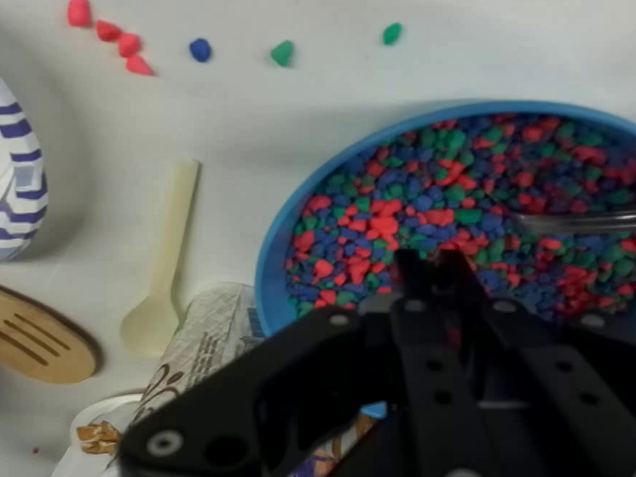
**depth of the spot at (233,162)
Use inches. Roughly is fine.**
10 in

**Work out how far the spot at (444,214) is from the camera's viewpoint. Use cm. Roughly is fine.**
22 cm

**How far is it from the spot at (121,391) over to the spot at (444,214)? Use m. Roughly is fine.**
0.27 m

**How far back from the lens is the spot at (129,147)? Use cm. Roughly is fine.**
25 cm

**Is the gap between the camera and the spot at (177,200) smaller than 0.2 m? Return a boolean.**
false

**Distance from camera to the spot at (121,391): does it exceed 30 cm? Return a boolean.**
true

